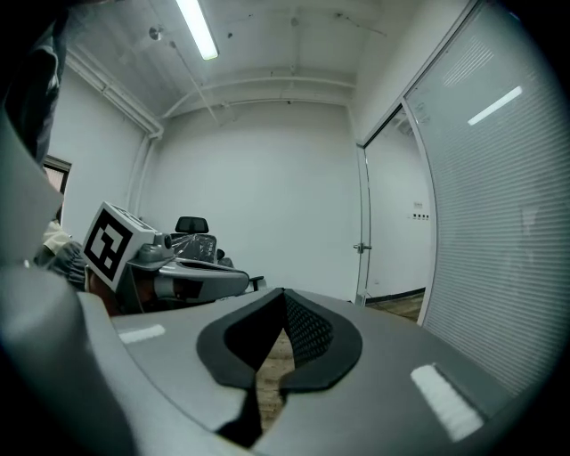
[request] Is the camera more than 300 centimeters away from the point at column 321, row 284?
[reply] No
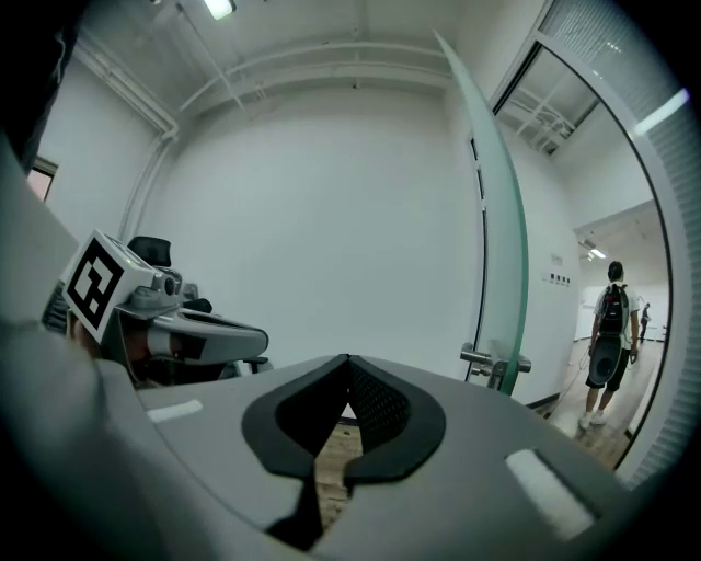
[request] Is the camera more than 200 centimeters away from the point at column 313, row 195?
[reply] No
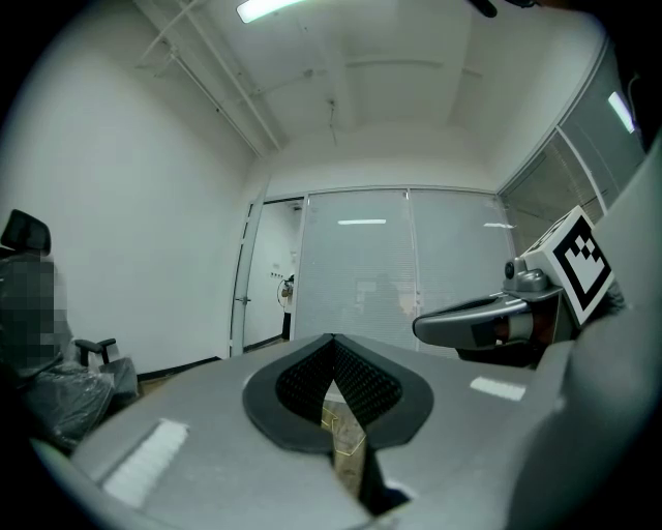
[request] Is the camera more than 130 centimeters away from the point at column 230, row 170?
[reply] Yes
